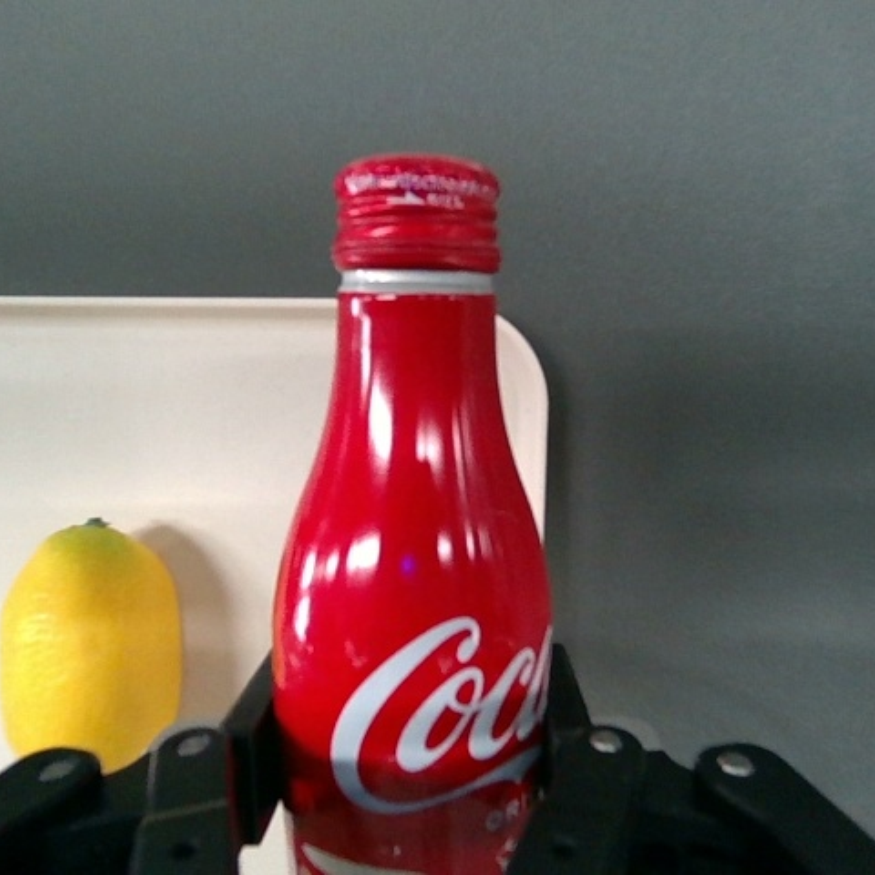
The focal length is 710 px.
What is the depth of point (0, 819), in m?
0.090
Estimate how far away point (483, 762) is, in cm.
11.2
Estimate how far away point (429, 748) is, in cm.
10.8
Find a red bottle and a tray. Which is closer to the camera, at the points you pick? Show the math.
Red bottle: at (411, 655), depth ~ 10.5 cm
Tray: at (20, 418), depth ~ 24.9 cm
Depths: 10.5 < 24.9
Closer: red bottle
